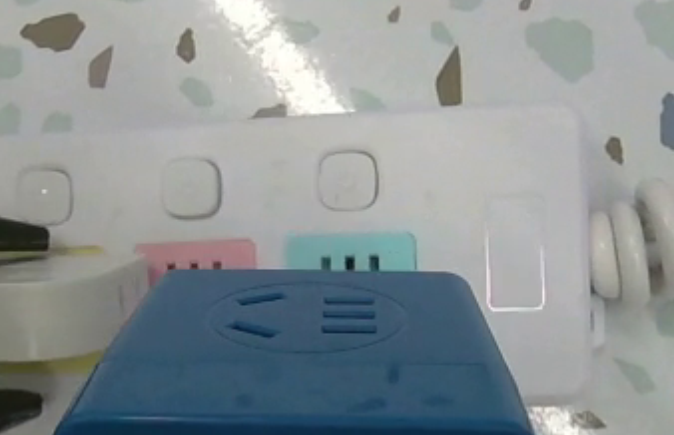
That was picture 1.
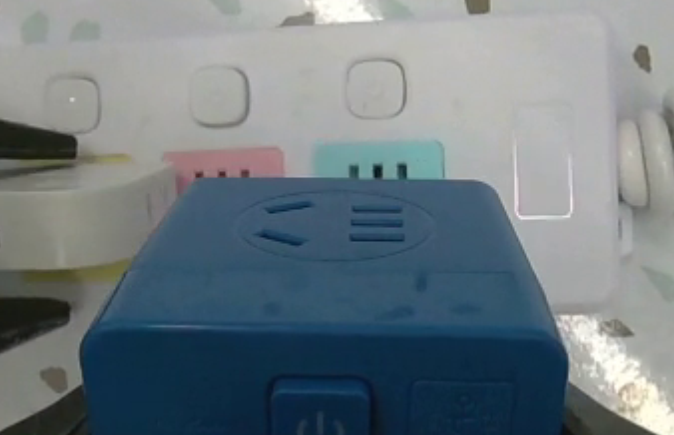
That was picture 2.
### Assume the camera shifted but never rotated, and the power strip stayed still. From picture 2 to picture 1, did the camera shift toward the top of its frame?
yes

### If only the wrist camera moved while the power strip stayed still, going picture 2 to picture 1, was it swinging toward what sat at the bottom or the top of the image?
the top

